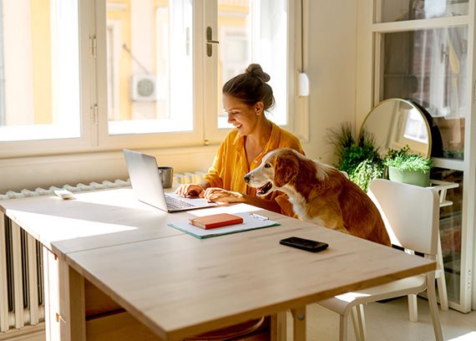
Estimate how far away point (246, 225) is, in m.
2.006
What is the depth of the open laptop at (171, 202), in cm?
234.8
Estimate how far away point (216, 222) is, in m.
2.029
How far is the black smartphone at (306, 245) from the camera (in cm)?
177.3
